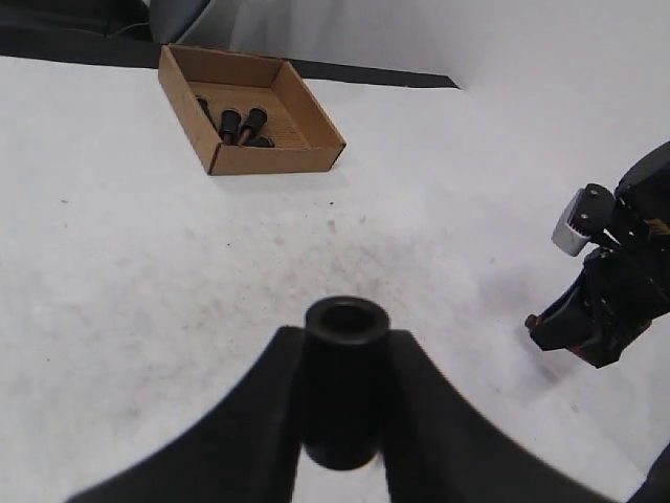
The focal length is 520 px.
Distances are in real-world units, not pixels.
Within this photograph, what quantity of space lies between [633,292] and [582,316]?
0.132 ft

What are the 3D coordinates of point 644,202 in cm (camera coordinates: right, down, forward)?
(21.2, -1.8, 35.9)

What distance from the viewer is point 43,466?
0.272 m

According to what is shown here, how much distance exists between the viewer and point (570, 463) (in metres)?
0.433

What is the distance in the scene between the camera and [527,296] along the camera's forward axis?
0.577 metres

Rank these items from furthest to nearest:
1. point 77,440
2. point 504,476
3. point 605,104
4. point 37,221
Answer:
1. point 605,104
2. point 37,221
3. point 77,440
4. point 504,476

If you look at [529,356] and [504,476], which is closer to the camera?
[504,476]

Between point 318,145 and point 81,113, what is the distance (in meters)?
0.241

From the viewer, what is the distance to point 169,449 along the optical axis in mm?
70

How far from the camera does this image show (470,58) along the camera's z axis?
93.6 cm

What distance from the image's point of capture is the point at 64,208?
38.9 centimetres

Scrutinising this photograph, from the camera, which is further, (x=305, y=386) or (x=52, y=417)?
(x=52, y=417)

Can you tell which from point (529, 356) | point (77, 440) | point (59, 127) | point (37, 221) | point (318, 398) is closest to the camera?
point (318, 398)

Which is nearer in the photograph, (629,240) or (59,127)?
(629,240)

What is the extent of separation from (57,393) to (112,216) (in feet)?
0.485

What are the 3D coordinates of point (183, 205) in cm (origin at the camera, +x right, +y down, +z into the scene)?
(-13.1, -2.0, 44.4)

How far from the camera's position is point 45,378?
302mm

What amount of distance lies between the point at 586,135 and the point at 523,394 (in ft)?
1.584

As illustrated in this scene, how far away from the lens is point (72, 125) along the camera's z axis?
45.3 cm

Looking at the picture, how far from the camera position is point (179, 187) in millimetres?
458

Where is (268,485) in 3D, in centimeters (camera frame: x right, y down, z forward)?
(-0.9, 3.4, 6.9)

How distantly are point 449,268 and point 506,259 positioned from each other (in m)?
0.102

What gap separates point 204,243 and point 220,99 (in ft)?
0.733
